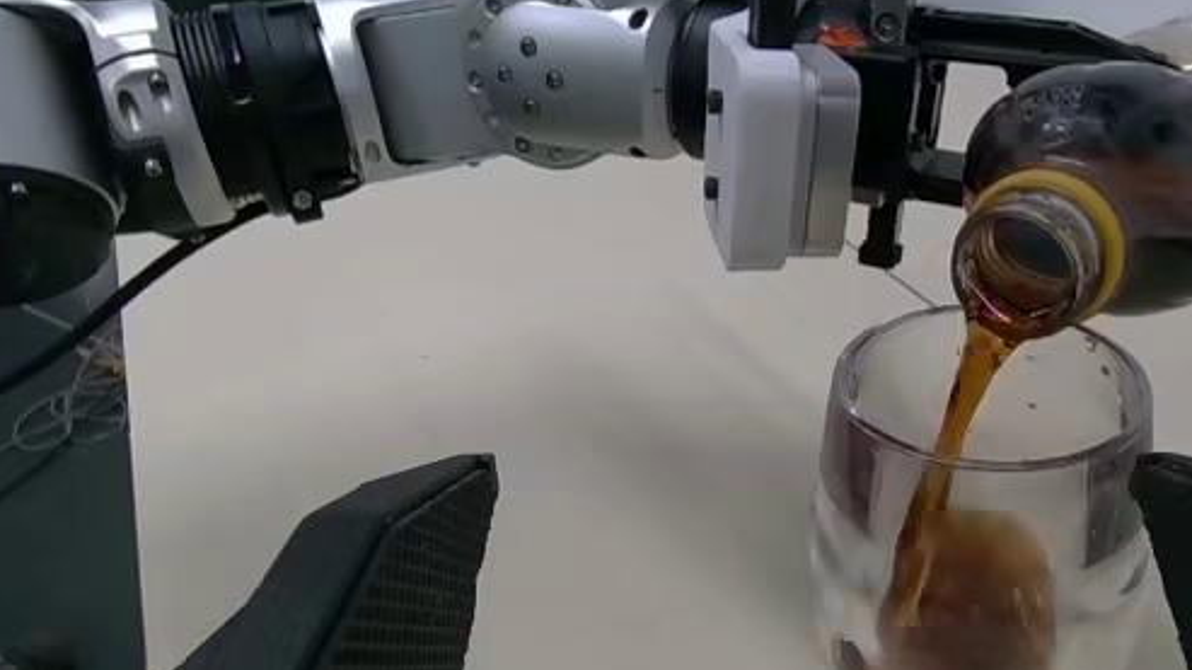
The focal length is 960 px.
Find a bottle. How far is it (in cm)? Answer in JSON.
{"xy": [1069, 211], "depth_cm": 16.7}
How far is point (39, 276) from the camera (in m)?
0.250
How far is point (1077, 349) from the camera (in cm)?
17.7
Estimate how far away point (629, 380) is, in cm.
46.1
